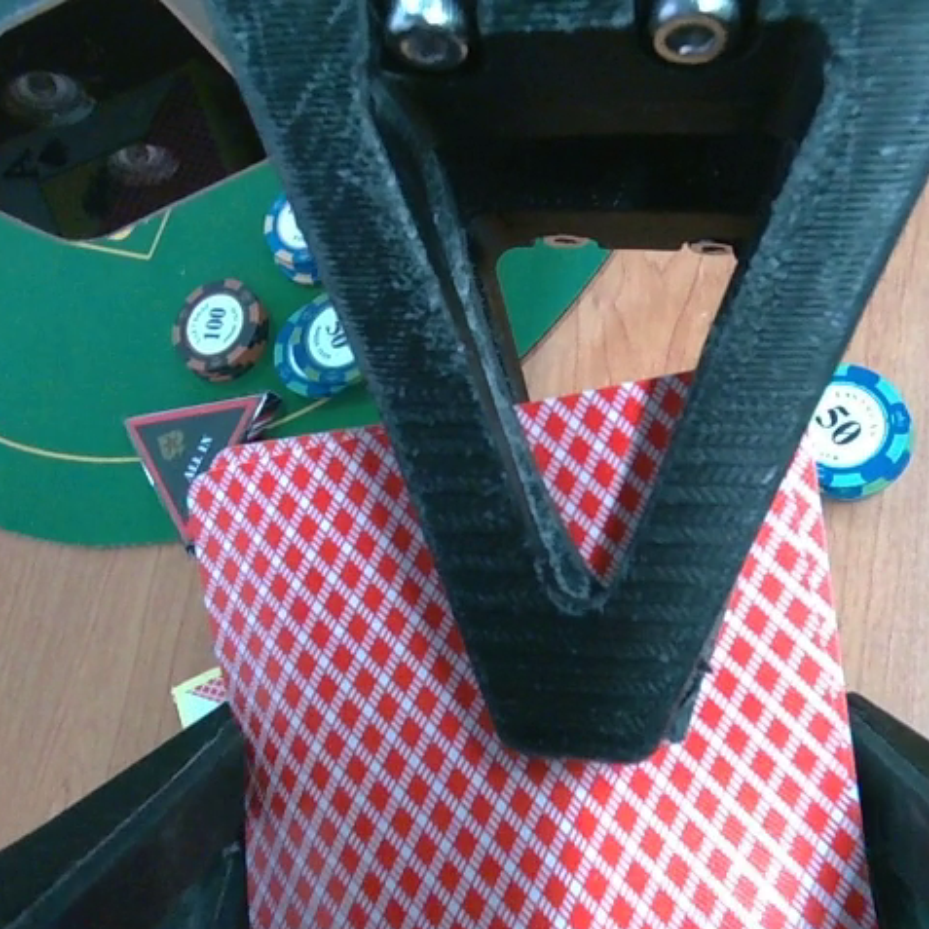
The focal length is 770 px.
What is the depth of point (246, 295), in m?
0.307
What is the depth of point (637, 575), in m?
0.064
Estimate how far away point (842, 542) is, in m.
0.243
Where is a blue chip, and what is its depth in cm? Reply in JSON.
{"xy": [859, 433], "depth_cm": 23.3}
